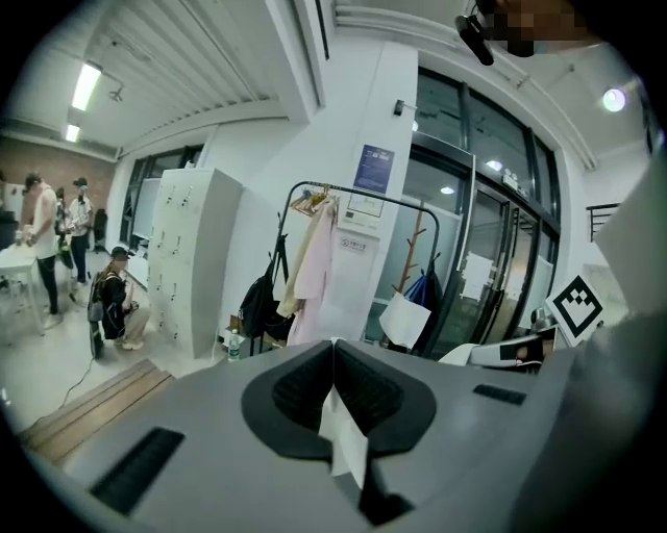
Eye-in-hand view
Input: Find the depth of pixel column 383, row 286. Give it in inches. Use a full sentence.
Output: Along the camera's viewing axis, pixel column 383, row 286 is 88.4 in out.
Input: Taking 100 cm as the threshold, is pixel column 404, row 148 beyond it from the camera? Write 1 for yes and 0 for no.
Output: 1
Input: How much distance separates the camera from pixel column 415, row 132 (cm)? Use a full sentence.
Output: The z-distance from the camera to pixel column 415, row 132 is 204.7 cm.
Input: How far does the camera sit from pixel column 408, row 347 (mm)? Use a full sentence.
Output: The range from the camera to pixel column 408, row 347 is 1249 mm.
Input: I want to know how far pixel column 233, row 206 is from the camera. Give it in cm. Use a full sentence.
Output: From the lens, pixel column 233, row 206 is about 201.1 cm away.
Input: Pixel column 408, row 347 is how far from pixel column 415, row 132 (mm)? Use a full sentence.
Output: A string stretched from pixel column 415, row 132 to pixel column 408, row 347 would measure 3153 mm.
